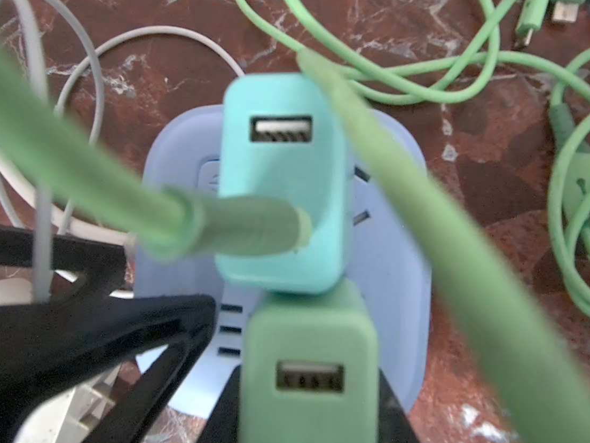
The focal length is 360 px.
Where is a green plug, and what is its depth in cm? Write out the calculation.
Pixel: (309, 346)
Edge pixels: (240, 386), (379, 386)
Apparent size = 379 - 240 = 139 px
True size: about 2.6 cm
Distance from the camera = focal length * true size / apparent size = 360 * 2.6 / 139 = 6.7 cm
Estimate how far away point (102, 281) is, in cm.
13.2
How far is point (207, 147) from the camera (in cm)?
12.3
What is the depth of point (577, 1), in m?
0.134
